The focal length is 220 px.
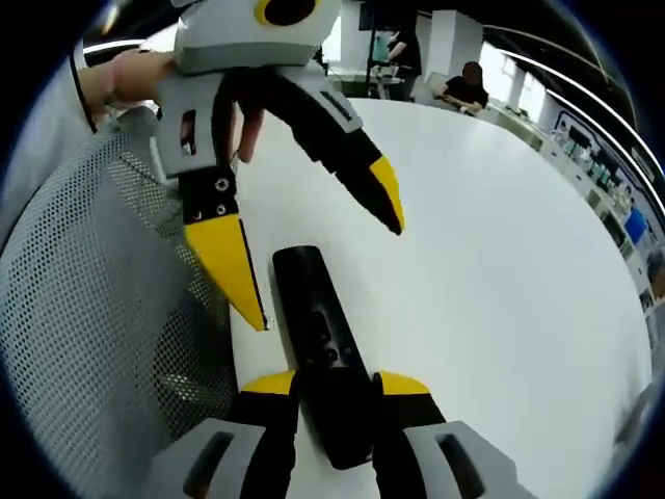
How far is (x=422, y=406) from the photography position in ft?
0.229

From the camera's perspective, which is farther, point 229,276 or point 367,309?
point 367,309

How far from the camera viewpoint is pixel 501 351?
0.128 m

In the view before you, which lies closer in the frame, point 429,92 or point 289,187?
point 289,187

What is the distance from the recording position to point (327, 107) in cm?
9.3

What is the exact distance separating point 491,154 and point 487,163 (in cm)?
9.9

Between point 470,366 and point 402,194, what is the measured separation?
19.0cm

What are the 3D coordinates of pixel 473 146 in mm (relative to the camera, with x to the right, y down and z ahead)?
(329, -284, 382)

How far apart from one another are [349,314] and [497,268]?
0.519 feet

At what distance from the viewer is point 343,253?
181 mm

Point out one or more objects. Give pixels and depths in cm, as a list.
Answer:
- slim black plastic remote control [317, 333]: 11.6 cm

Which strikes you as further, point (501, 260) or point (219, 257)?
point (501, 260)

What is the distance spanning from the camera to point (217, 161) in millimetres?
74

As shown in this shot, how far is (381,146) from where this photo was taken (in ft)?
1.029

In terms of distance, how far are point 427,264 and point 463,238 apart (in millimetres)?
63

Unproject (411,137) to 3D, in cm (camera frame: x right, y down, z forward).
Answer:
(15.1, -24.9, 35.3)

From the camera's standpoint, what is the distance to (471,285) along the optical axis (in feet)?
0.539

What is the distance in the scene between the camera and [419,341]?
13.8 cm
